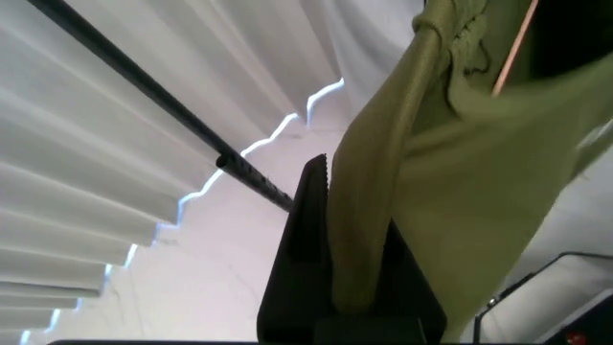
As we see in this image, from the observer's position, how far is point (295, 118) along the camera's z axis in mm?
1473

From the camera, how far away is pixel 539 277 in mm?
686

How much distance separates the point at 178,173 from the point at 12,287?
780 mm

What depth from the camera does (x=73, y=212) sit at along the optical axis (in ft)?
3.888

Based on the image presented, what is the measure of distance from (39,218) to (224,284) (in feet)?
2.360

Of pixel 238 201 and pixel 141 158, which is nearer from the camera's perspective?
pixel 141 158

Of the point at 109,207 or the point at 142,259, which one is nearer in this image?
the point at 109,207

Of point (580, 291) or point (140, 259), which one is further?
point (140, 259)

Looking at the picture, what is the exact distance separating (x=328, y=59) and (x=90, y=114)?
3.014ft

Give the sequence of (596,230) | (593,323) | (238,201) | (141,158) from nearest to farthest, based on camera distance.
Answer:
(593,323) < (596,230) < (141,158) < (238,201)

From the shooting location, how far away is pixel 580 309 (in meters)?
0.636

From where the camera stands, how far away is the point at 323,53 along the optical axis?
51.33 inches

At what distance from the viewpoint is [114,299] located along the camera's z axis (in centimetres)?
147.1

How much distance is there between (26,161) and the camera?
3.173 feet

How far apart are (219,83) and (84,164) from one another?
1.862ft

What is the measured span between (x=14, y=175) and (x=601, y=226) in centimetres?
179.0

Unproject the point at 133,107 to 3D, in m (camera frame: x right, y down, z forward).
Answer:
(-0.581, -0.222, 1.036)

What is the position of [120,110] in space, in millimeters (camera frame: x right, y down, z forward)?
(-626, -213, 1034)

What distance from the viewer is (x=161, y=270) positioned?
4.701ft

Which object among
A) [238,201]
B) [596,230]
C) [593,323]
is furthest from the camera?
[238,201]

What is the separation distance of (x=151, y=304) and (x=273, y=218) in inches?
26.83

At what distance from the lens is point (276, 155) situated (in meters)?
1.443

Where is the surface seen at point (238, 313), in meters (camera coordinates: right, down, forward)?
(-0.262, 0.541, 1.192)
